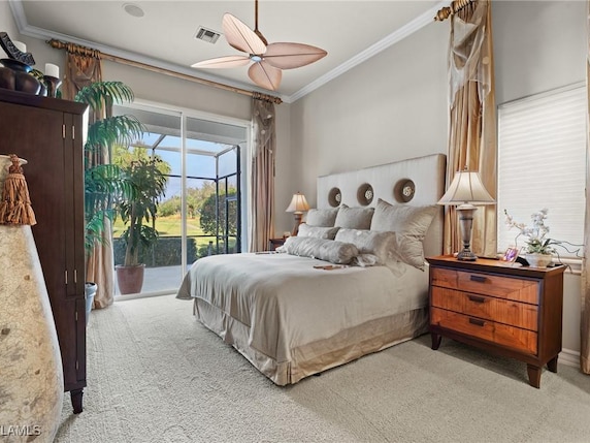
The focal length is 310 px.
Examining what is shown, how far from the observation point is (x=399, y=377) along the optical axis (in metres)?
2.05

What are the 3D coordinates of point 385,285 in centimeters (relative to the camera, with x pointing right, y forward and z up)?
(71, 240, -50)

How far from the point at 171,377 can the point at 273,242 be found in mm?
2818

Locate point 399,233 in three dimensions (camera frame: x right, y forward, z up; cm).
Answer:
(95, 280, -11)

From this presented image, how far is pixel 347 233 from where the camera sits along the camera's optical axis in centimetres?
295

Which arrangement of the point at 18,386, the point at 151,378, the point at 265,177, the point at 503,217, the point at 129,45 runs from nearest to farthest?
the point at 18,386
the point at 151,378
the point at 503,217
the point at 129,45
the point at 265,177

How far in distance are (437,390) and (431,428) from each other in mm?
381

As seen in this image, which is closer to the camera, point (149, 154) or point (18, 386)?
point (18, 386)

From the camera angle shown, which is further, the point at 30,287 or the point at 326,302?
the point at 326,302

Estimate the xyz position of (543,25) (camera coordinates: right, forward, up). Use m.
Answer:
(1.90, 2.34, 1.50)

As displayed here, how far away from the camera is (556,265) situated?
6.83 feet

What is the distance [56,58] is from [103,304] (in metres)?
2.91

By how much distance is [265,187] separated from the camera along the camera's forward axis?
5.02 meters

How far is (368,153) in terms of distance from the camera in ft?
12.7

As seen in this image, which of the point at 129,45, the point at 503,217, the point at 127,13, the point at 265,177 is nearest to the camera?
the point at 503,217

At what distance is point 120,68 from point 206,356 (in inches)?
147

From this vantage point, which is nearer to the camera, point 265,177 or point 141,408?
point 141,408

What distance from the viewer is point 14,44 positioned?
1728 mm

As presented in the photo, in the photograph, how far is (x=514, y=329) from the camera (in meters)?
2.01

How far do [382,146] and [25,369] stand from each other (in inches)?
141

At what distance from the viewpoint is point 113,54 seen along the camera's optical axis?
3879mm

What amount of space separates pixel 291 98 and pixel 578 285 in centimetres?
453

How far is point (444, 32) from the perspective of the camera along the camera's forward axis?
304 centimetres
